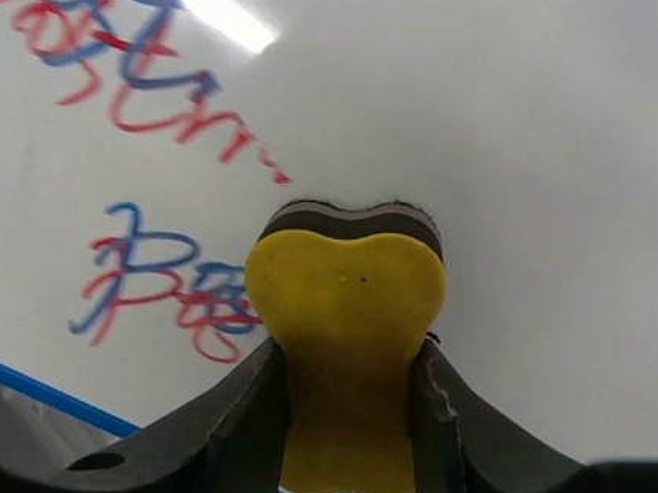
**Depth reading at the yellow eraser at pixel (347, 300)?**
Around 120 mm.

**Say the depth of the spot at (420, 286).**
Around 117 mm.

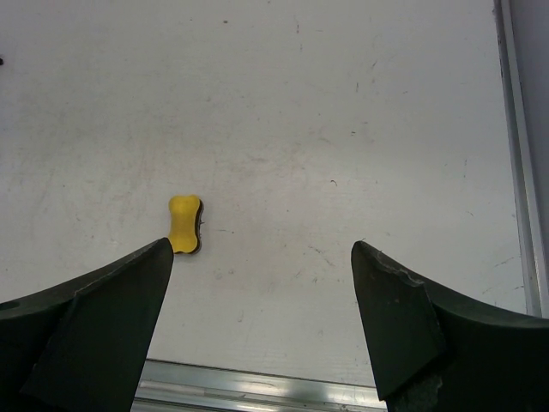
**Depth reading at the rail at pixel (257, 390)?**
Around 365 mm.

**Say the depth of the metal strip at pixel (515, 154).**
Around 412 mm.

